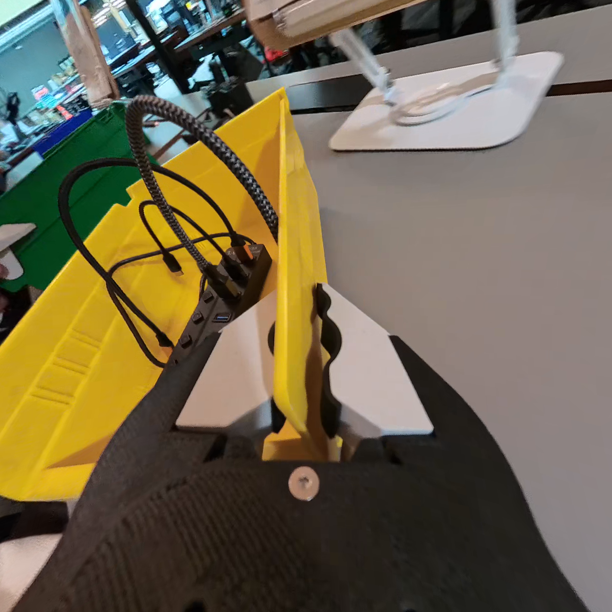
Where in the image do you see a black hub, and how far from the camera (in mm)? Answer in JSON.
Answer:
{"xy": [240, 285], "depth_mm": 214}

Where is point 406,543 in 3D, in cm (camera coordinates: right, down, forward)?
(1.7, 3.9, 4.3)

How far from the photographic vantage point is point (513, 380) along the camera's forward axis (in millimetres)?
152

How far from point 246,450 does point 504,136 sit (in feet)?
1.12

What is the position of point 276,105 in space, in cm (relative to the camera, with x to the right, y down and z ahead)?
(-2.7, -18.1, 23.2)

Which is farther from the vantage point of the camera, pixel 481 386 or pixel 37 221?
pixel 37 221

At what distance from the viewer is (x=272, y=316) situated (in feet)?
0.34

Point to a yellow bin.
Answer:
(295, 215)

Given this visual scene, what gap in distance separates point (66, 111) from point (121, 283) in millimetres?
6506

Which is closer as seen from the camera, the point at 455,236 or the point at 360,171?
the point at 455,236

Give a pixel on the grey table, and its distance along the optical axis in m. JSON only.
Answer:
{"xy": [463, 265], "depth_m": 0.201}

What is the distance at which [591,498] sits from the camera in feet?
0.39

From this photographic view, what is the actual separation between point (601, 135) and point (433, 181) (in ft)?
0.41

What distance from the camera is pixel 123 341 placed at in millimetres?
227

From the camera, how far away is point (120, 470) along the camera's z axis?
5.5cm

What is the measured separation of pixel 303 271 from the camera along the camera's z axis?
0.428 feet

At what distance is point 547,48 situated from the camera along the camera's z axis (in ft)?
0.98

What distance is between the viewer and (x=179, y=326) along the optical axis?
10.39 inches

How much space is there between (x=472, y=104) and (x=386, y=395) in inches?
14.77

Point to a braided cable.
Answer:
(138, 144)

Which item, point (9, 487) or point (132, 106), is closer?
point (132, 106)
